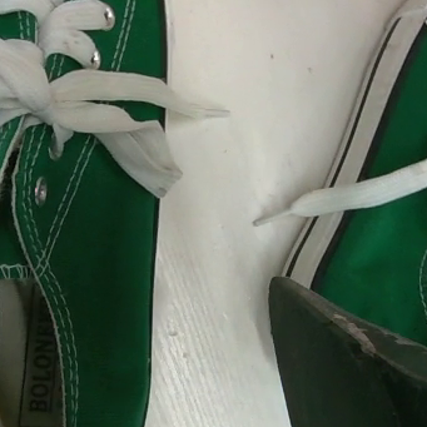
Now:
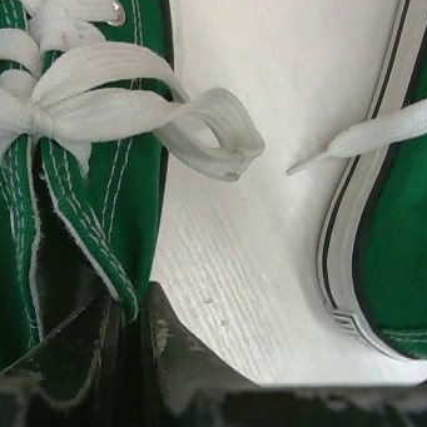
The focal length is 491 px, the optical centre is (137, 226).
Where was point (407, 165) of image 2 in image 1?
[357, 231]
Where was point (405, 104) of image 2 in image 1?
[359, 179]
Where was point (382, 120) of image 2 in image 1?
[340, 189]
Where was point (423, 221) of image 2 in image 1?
[368, 281]
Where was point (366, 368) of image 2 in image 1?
hidden
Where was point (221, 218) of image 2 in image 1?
[192, 259]
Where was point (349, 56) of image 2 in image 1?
[316, 127]
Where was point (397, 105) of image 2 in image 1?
[353, 179]
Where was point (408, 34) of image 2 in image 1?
[367, 116]
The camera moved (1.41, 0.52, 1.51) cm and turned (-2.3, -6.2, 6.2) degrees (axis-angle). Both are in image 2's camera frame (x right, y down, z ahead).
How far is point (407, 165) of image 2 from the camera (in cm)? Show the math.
In image 1: (357, 231)
Lens distortion: small
Corrected for the turn = (357, 231) rotated by (2.3, 6.2, -6.2) degrees = (423, 183)
Shift in y = 183 − 165 = 18 px
Pixels from centre = 183 − 226 = -43 px
Depth = (focal length × move down − pixels from centre × move ahead) / shift = (491 × 0.52 − (-43) × 1.51) / 18 = (255.32 − (-64.93)) / 18 = 320.25 / 18 = 17.8 cm
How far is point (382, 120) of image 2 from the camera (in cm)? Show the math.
In image 1: (340, 189)
Lens distortion: small
Corrected for the turn = (340, 189) rotated by (2.3, 6.2, -6.2) degrees = (400, 141)
Shift in y = 141 − 120 = 21 px
Pixels from centre = 141 − 226 = -85 px
Depth = (focal length × move down − pixels from centre × move ahead) / shift = (491 × 0.52 − (-85) × 1.51) / 21 = (255.32 − (-128.35)) / 21 = 383.67 / 21 = 18.3 cm
